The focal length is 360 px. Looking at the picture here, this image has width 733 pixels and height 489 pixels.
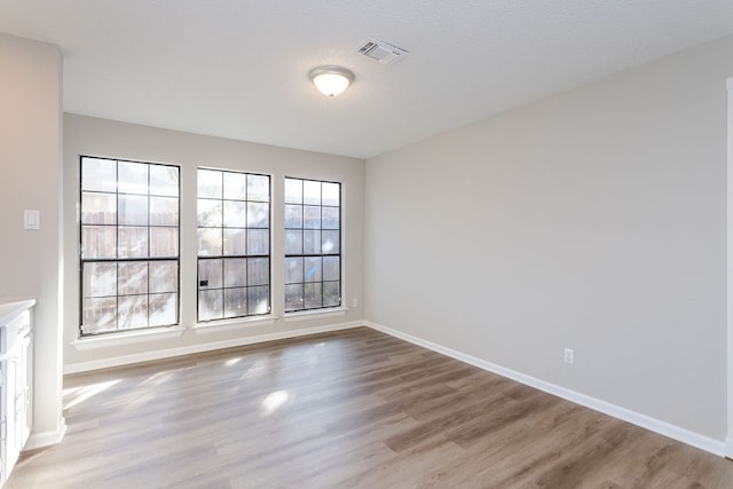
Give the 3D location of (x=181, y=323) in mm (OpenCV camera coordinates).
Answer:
(-2148, 918, 4156)

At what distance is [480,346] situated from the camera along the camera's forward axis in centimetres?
376

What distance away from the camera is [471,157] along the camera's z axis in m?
3.86

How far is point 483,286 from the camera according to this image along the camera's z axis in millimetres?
3734

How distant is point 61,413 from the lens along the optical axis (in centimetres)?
246

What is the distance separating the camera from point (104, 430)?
2.49 meters

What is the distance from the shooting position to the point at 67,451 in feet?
7.33

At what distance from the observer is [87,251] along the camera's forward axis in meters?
3.73

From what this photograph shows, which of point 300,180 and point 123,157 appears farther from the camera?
point 300,180

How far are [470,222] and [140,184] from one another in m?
3.69

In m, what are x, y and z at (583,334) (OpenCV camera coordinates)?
(1.76, 0.74, 2.91)

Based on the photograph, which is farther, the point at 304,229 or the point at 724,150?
the point at 304,229

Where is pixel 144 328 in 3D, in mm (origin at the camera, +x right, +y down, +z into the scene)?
(-2479, 935, 4004)

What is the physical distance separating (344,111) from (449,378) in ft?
9.17

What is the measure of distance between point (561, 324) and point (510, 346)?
0.58 metres

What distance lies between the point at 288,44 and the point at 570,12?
5.55ft

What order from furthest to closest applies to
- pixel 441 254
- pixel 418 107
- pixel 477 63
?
pixel 441 254
pixel 418 107
pixel 477 63

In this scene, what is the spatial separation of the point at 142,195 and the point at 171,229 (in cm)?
47

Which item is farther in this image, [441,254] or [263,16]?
[441,254]

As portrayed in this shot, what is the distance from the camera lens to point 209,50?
2416 millimetres

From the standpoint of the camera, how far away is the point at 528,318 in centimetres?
332

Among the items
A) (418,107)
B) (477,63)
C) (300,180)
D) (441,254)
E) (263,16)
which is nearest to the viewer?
(263,16)

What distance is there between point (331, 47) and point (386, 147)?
2.53 m
